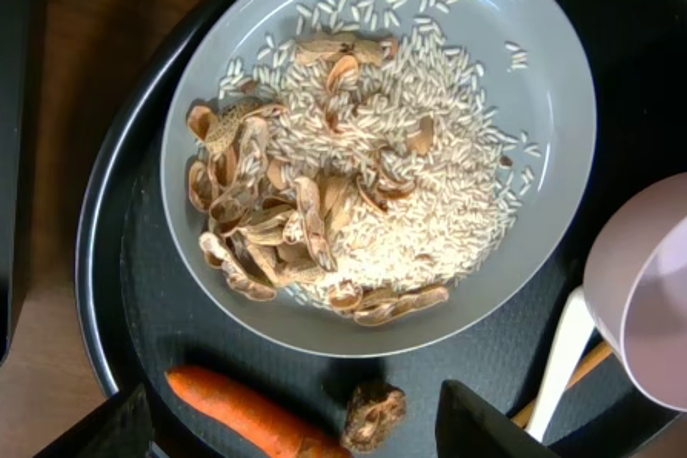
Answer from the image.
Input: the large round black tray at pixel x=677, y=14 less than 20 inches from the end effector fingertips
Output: yes
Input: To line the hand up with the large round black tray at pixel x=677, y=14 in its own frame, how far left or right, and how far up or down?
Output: right: 6.5 inches, up: 2.5 inches
